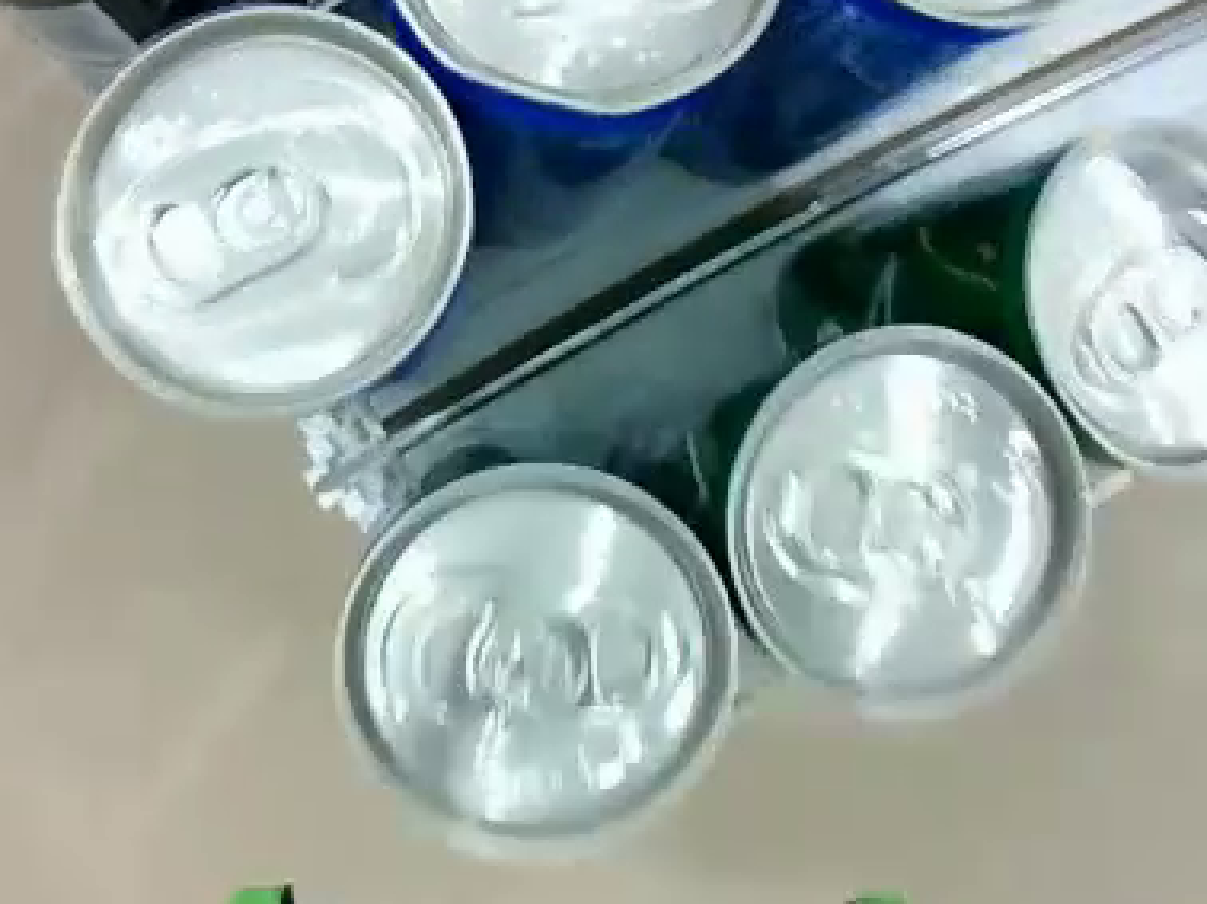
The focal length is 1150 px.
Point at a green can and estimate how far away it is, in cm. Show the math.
Location: (541, 650)
Edges: (400, 515), (669, 784)
Size in pixels = √((669 − 400)² + (784 − 515)²) = 380 px
True size ≈ 5.1 cm
Distance = focal length × true size / size in pixels = 1150 × 5.1 / 380 = 15.4 cm
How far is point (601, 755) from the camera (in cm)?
15.3
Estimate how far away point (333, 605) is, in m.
0.287
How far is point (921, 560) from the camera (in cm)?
14.9
